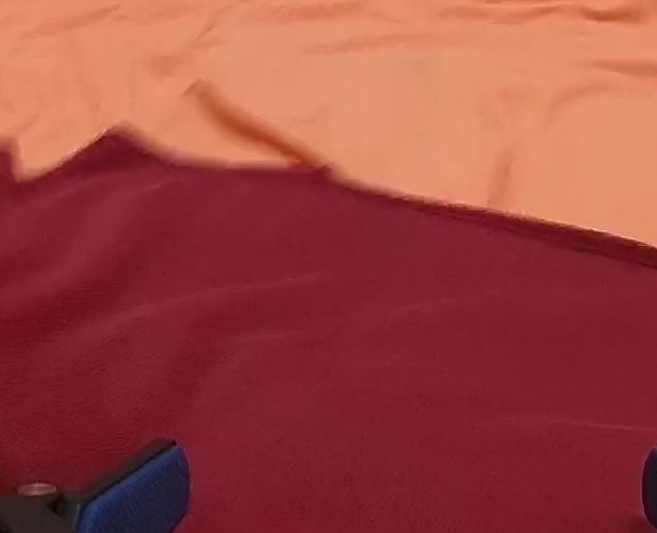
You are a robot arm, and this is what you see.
How far off is pixel (x=645, y=203) from whoever took this picture?
[A] 73.2cm
[B] 38.6cm
B
camera to pixel (x=635, y=250) distance pls
[A] 29.7cm
[B] 11.9cm
[C] 18.8cm
A
Need depth of pixel (x=144, y=341) from the camera.
[A] 11.1cm
[B] 23.9cm
B
If I'm looking through this camera, how far away is pixel (x=633, y=408)?
[A] 6.8cm
[B] 22.6cm
[C] 12.4cm
[D] 41.3cm
B
